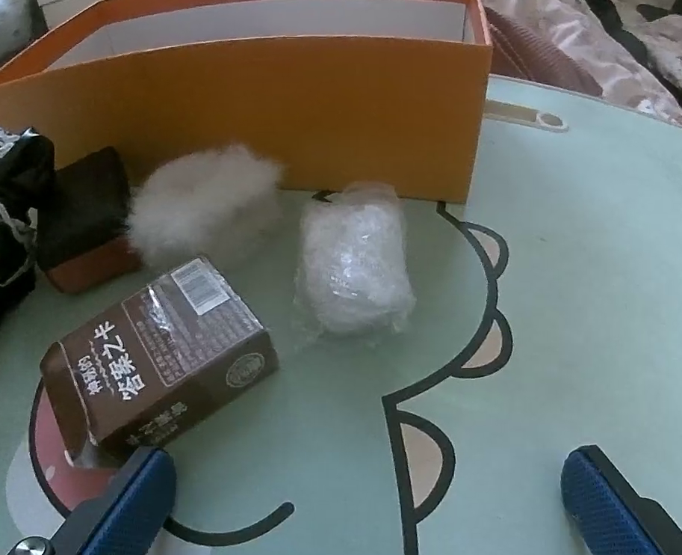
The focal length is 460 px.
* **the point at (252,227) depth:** 6.0 in
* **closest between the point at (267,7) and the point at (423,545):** the point at (423,545)
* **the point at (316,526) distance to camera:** 3.9 in
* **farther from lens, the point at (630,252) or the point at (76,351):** the point at (630,252)
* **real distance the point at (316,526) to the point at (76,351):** 3.2 in
